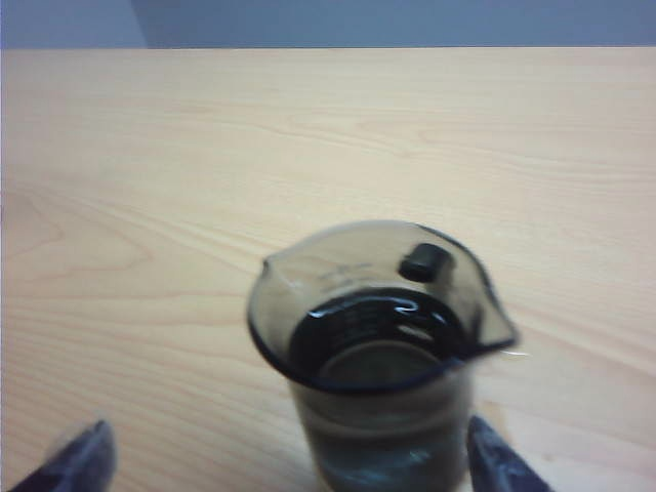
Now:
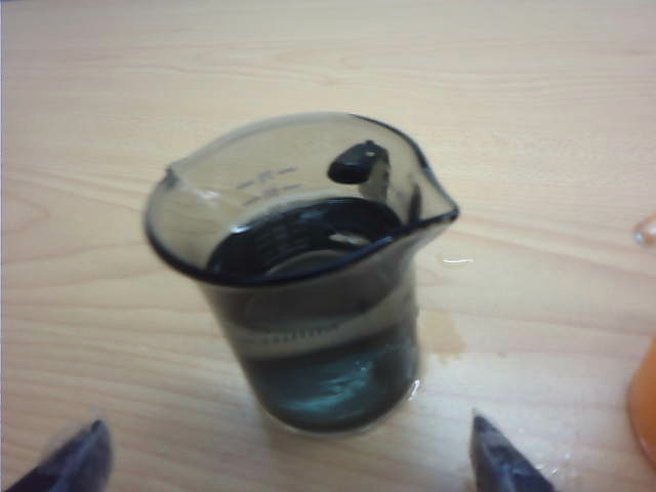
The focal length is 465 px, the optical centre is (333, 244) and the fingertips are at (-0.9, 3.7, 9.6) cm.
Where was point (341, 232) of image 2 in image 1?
[407, 324]
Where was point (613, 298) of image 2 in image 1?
out of view
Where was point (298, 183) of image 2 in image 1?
[371, 276]
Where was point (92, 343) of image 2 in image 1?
[177, 384]
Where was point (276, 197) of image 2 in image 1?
[350, 286]
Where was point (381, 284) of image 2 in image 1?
[441, 396]
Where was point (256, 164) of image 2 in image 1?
[338, 259]
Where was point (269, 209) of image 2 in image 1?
[343, 295]
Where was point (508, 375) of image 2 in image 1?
[553, 479]
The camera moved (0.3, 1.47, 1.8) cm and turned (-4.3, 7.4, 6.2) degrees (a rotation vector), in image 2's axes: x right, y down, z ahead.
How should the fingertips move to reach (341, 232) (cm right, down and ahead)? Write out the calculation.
In image 1: (407, 324)
Lens distortion: small
With the camera's turn undone = (407, 324) rotated by (4.3, -7.4, -6.2) degrees = (352, 283)
Shift in y = 283 − 232 = 51 px
Pixels from centre = 283 − 244 = 39 px
Depth = (focal length × move down − pixels from centre × move ahead) / shift = (465 × 1.47 − 39 × 1.8) / 51 = (683.55 − 70.2) / 51 = 613.35 / 51 = 12.0 cm
Right of the camera = (x − centre x) × depth / focal length = (341 − 333) × 12.0 / 465 = 0.2 cm
Down from the camera = (y − centre y) × depth / focal length = (232 − 244) × 12.0 / 465 = -0.3 cm
Offset = (right, down, depth) − fingertips = (0.2, -0.3, 12.0) − (-0.9, 3.7, 9.6) = (1.1, -4.0, 2.4) cm
Between the fingers? no
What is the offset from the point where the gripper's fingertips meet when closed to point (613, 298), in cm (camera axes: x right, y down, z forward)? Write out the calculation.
In image 1: out of view, so can't triangulate
Depth by eye ≈ 14.0 cm
Right of the camera = (x − centre x) × depth / focal length = (613 − 333) × 14.0 / 465 = 8.4 cm
Down from the camera = (y − centre y) × depth / focal length = (298 − 244) × 14.0 / 465 = 1.6 cm
Offset = (right, down, depth) − fingertips = (8.4, 1.6, 14.0) − (-0.9, 3.7, 9.6) = (9.3, -2.1, 4.4) cm
Between the fingers? no
